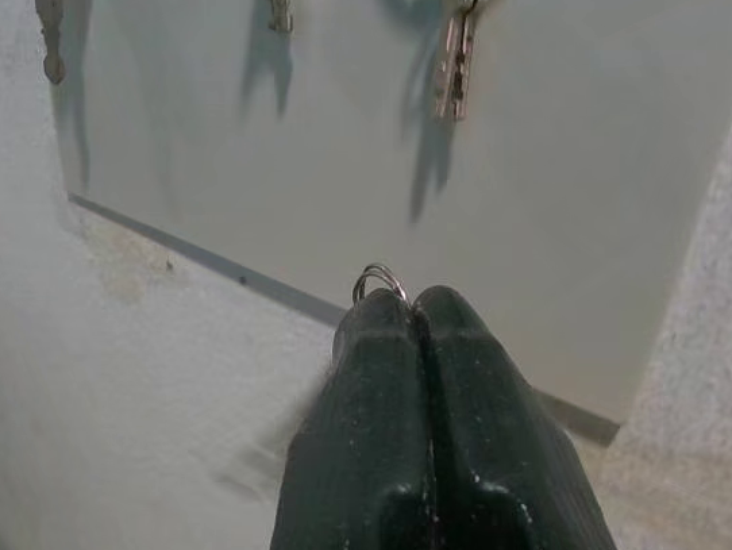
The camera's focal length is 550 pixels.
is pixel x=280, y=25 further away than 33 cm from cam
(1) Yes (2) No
2
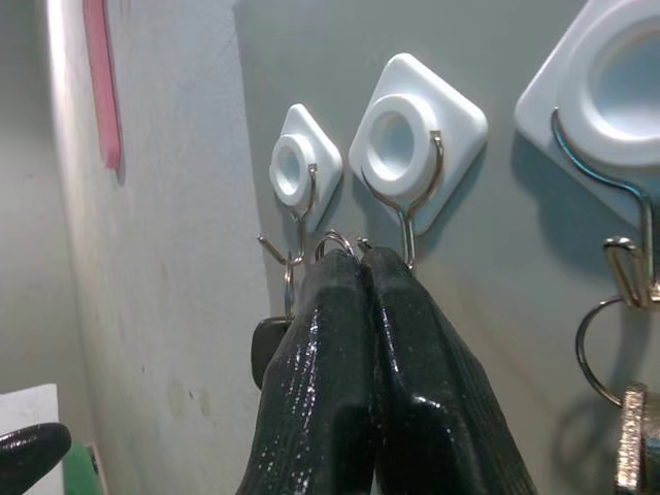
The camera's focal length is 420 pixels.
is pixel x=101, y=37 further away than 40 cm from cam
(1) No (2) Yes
2
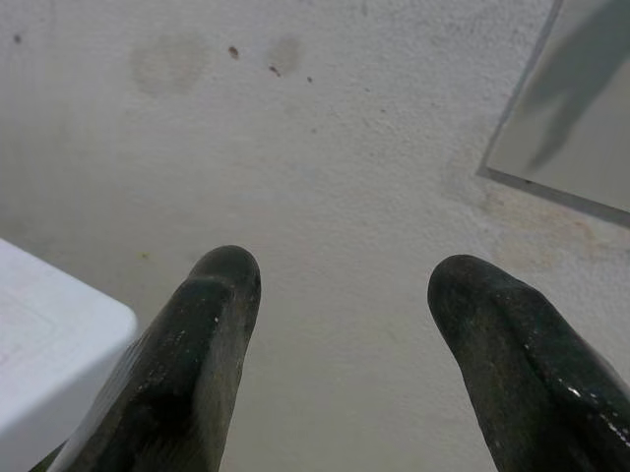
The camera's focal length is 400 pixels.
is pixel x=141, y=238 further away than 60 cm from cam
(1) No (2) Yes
1
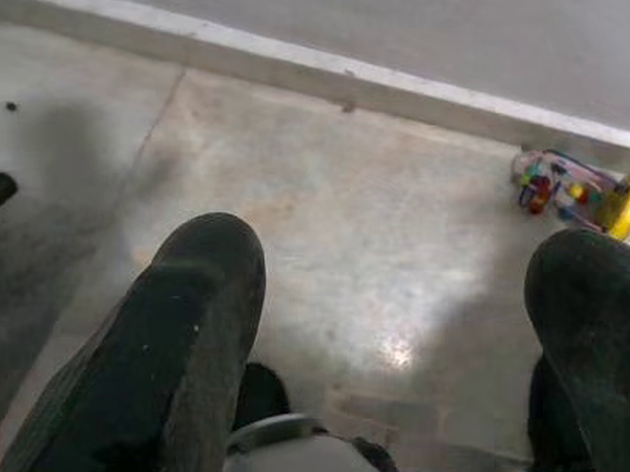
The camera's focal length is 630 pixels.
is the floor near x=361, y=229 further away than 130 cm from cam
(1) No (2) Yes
1
